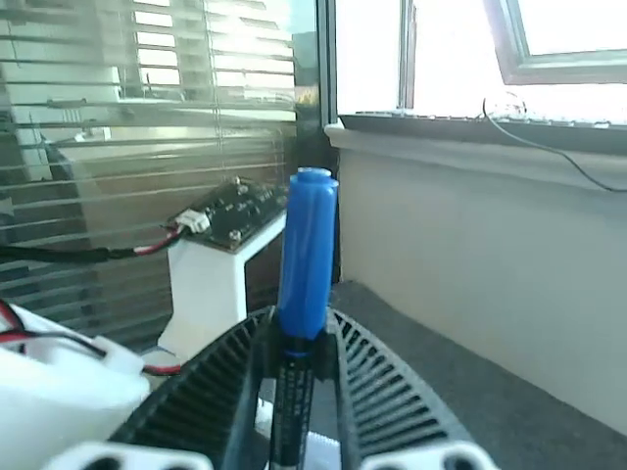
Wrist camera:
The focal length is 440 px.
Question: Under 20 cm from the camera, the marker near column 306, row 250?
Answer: yep

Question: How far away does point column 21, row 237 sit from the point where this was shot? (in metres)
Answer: 0.51 m

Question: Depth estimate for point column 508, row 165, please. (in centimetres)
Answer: 44 cm

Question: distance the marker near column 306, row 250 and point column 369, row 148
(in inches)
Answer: 20 in

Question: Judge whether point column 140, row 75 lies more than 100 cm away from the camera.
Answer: nope

